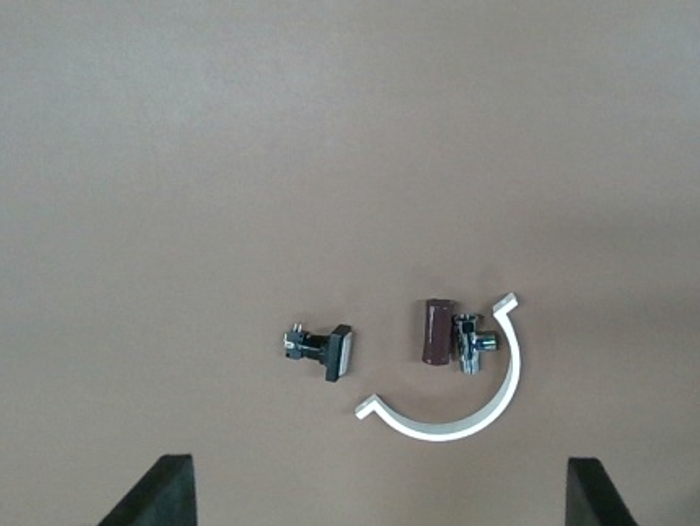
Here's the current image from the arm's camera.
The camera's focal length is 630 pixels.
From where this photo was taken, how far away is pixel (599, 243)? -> 60cm
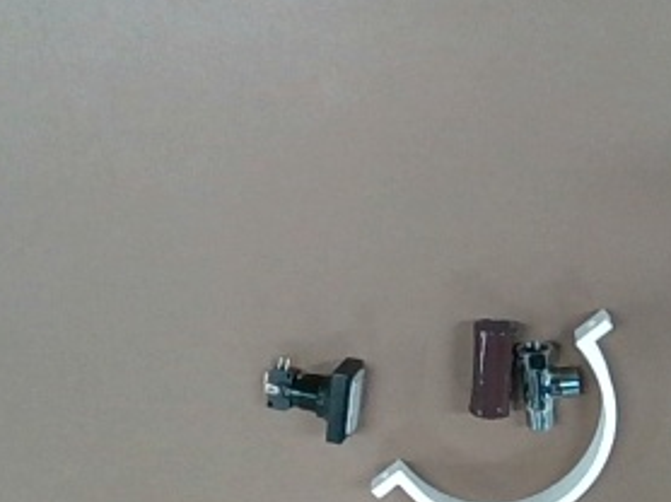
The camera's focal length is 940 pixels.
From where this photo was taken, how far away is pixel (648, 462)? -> 63cm
